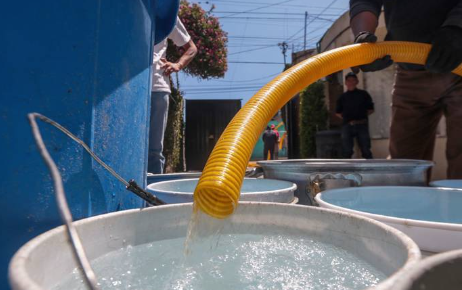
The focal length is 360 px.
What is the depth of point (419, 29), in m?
1.336
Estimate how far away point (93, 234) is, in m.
0.555
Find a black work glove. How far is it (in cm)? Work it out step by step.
Position in the image: (377, 62)
Edge pixels: (361, 32), (378, 70)
Apparent span = √((378 − 361)² + (70 − 32)²) = 42 px
Real span ≈ 12.8 cm
Depth = focal length × real span / apparent span = 360 × 12.8 / 42 = 109.7 cm
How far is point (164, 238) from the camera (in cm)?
65.3
